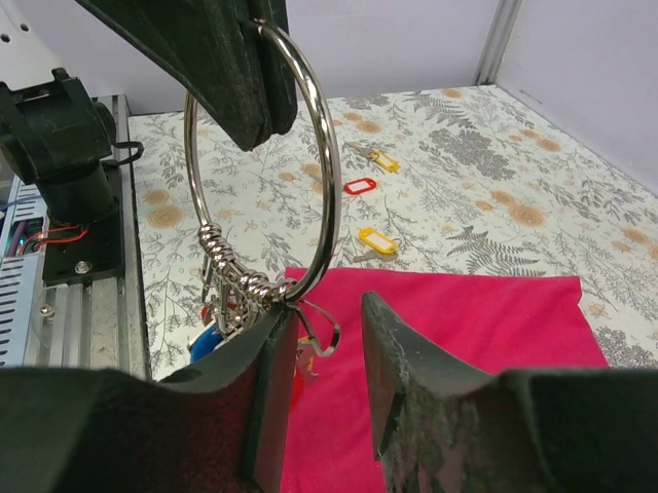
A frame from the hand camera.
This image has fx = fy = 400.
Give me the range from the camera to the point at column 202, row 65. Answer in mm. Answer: 111
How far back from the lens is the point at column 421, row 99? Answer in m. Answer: 0.75
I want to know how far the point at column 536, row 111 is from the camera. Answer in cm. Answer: 78
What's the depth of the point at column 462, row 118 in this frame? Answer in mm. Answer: 705
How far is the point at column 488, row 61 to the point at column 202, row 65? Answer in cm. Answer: 89
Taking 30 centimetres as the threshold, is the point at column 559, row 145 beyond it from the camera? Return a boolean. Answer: true
